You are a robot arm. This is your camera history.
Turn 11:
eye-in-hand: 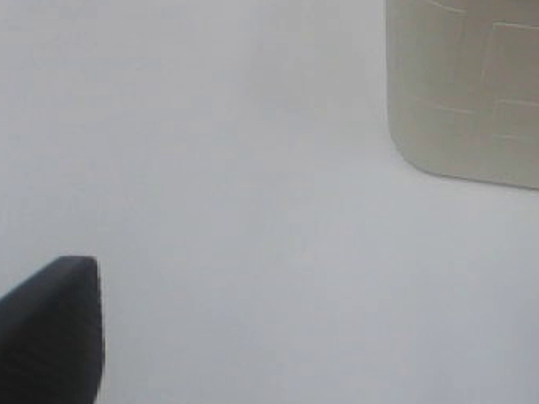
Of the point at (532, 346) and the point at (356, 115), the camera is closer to the point at (532, 346).
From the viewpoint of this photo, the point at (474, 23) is 12 inches away.
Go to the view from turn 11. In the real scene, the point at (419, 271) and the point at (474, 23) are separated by 5 inches, point to point.
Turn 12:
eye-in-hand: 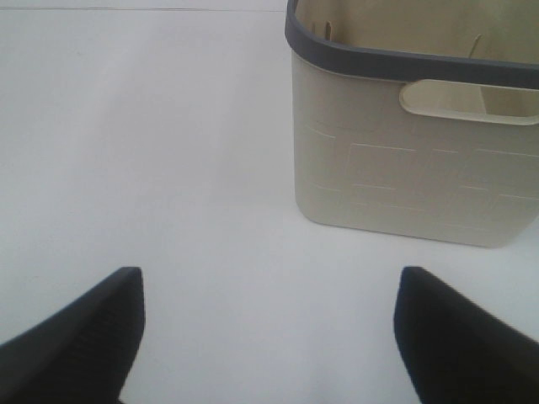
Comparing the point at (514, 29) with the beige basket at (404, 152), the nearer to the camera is the beige basket at (404, 152).
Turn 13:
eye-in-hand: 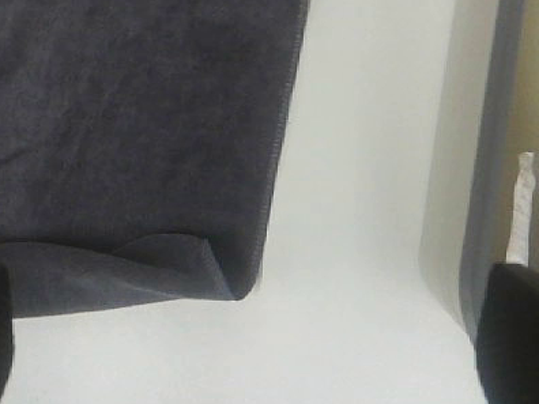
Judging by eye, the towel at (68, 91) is 18 inches from the camera.
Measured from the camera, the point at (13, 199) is 18 inches away.
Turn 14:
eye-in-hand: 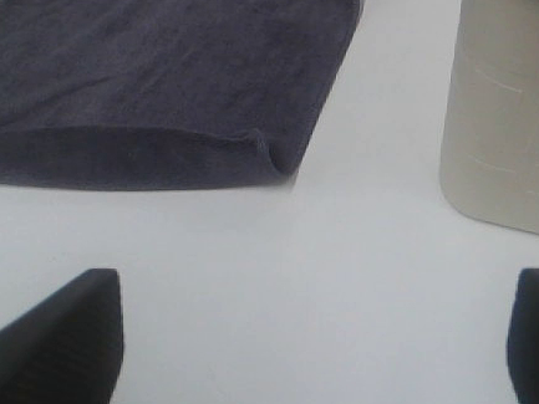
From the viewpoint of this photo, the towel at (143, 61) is 20 inches away.
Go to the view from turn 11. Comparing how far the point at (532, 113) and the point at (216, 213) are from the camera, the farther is the point at (216, 213).
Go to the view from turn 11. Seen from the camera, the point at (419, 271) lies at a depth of 15 inches.
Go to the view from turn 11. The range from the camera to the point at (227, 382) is 14 inches.
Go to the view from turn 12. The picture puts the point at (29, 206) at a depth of 17 inches.
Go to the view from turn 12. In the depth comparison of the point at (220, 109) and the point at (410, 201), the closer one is the point at (410, 201).
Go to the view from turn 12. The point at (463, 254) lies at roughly 16 inches from the camera.
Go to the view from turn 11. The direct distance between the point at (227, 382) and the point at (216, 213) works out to 3 inches.
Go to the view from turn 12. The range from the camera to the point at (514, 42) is 18 inches.
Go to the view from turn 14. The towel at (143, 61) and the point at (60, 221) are 6 inches apart.
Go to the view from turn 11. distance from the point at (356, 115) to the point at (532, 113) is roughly 5 inches
